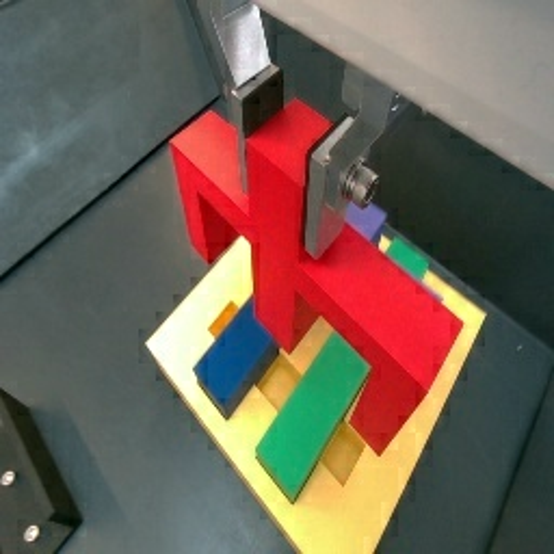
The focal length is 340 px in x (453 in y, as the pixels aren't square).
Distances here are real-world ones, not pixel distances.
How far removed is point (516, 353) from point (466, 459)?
111 mm

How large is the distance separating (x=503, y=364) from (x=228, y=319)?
0.951 feet

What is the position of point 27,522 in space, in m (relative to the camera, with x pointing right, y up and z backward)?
(-0.219, -0.166, -0.301)

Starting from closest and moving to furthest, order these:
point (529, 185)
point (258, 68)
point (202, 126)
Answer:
1. point (258, 68)
2. point (202, 126)
3. point (529, 185)

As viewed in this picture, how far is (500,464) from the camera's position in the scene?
1.022 ft

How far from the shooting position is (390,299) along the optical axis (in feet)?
0.458

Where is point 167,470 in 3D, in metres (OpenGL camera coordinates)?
(-0.099, -0.140, -0.321)

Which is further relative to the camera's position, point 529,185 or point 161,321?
point 161,321

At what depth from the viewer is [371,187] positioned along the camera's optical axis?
0.114m

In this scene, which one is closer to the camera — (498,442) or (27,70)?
(498,442)

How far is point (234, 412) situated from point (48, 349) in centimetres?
24.3

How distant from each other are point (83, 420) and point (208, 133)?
0.282m

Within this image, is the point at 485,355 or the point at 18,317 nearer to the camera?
the point at 485,355

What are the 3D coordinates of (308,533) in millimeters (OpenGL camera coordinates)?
(28, -142, -248)

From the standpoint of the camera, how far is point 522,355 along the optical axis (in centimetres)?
35.5

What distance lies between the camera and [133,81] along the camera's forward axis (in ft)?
1.643

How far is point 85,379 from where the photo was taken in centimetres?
36.5

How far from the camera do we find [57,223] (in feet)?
1.476

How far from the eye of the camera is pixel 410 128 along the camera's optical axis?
1.225ft

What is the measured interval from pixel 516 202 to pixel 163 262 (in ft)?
1.278

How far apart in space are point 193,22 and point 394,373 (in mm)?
564

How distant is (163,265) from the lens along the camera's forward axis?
42.6 centimetres

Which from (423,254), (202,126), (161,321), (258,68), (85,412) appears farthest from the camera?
(423,254)
